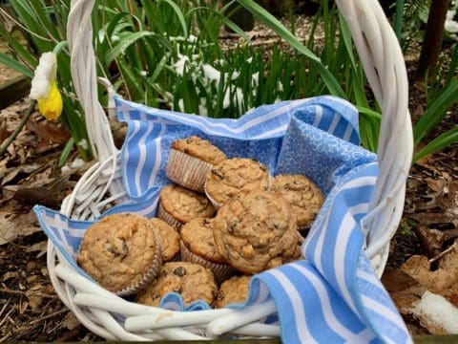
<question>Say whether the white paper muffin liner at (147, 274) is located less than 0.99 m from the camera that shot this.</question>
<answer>Yes.</answer>
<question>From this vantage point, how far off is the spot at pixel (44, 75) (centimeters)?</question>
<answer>That's 63.8 cm.</answer>
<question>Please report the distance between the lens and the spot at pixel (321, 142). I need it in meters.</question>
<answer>It's about 0.692 m away.</answer>
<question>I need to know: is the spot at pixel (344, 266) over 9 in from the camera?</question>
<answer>Yes.</answer>
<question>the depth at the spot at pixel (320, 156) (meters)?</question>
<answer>Close to 0.697 m.</answer>
